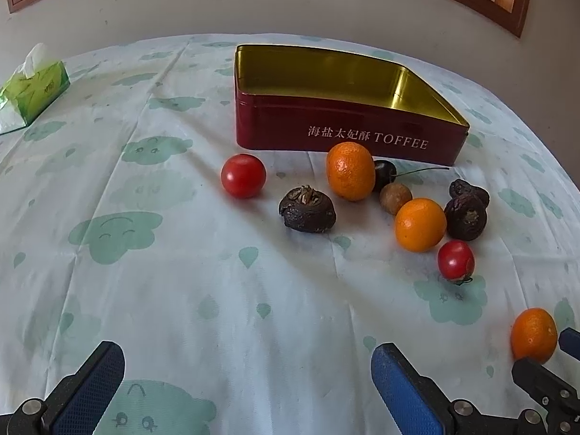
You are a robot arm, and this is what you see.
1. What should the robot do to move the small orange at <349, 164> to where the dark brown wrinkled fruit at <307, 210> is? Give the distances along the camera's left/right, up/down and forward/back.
Left 3.0 centimeters, down 3.2 centimeters and back 0.2 centimeters
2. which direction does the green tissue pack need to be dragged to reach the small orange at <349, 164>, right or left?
Right
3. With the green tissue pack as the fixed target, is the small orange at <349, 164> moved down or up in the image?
Up
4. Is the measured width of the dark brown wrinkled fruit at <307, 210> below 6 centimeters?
Yes
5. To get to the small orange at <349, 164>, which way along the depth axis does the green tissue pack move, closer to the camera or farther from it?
Closer
